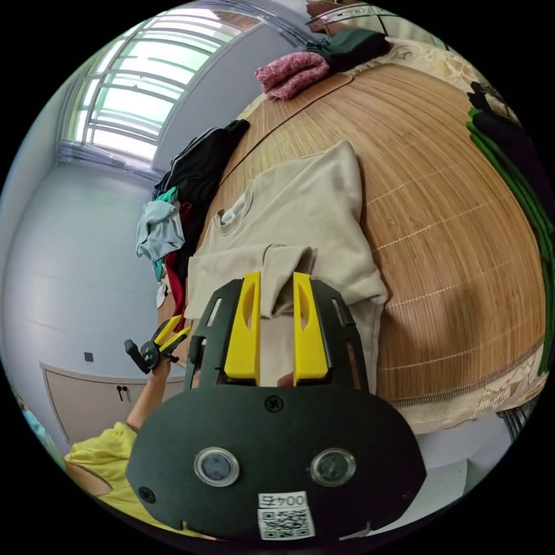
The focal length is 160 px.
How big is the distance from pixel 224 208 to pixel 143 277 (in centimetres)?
220.5

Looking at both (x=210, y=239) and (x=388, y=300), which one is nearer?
(x=388, y=300)

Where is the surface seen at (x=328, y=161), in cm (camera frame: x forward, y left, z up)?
(25.6, -10.3, 23.7)

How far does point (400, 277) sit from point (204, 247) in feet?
2.314

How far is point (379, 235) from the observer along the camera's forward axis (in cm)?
21.0

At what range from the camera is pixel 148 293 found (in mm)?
1943

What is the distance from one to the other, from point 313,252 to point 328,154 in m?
0.210

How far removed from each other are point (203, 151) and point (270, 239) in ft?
2.763

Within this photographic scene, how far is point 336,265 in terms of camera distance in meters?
0.222

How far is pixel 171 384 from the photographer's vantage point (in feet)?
5.893

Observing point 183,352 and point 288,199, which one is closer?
point 288,199

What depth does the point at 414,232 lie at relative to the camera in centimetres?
17.1

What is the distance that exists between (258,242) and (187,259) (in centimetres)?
64.0

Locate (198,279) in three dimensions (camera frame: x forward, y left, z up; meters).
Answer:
(0.627, 0.324, 0.009)

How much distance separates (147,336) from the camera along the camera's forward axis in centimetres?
177.1

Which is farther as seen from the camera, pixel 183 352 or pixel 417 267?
pixel 183 352

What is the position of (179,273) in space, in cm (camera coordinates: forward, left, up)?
(85.8, 57.6, 4.7)

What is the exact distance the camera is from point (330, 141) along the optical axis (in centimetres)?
29.6

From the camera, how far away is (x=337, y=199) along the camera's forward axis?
8.83 inches

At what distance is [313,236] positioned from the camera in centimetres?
26.8

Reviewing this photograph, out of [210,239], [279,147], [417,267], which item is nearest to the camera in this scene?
[417,267]

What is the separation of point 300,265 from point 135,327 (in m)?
2.537

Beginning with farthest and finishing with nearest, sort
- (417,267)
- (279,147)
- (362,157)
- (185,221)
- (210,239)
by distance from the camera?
(185,221)
(210,239)
(279,147)
(362,157)
(417,267)
